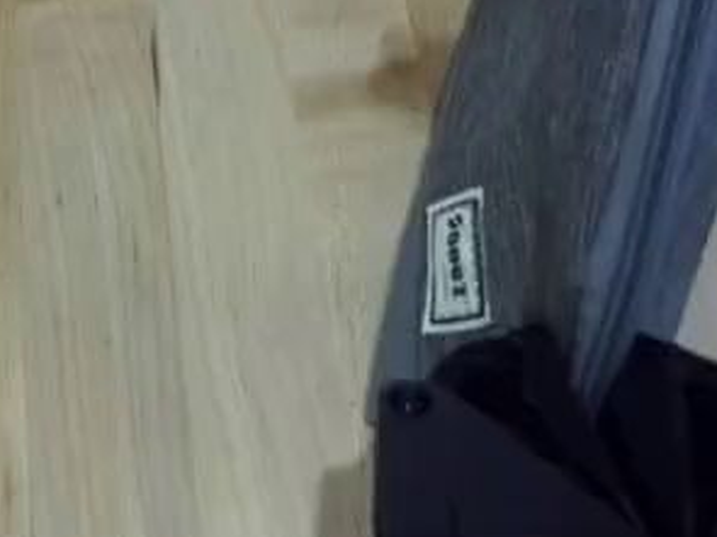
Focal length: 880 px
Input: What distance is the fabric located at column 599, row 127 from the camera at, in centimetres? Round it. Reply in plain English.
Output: Seen from the camera, the fabric located at column 599, row 127 lies at a depth of 20 cm.
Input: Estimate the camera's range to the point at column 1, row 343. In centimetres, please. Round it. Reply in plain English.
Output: Looking through the camera, the point at column 1, row 343 is about 26 cm away.
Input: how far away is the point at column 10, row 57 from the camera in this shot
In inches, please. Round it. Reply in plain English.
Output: The camera is separated from the point at column 10, row 57 by 12 in.
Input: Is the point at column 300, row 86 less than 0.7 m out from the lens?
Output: Yes.
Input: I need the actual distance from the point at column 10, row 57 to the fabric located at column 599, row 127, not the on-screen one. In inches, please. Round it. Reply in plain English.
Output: As the crow flies, the point at column 10, row 57 to the fabric located at column 599, row 127 is 8 in.
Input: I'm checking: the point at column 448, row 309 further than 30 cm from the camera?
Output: No.
